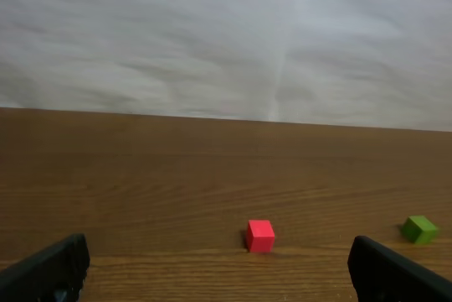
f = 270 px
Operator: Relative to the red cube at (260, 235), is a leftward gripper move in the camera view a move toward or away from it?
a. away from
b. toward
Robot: a
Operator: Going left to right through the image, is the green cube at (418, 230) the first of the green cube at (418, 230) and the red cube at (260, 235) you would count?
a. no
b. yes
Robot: a
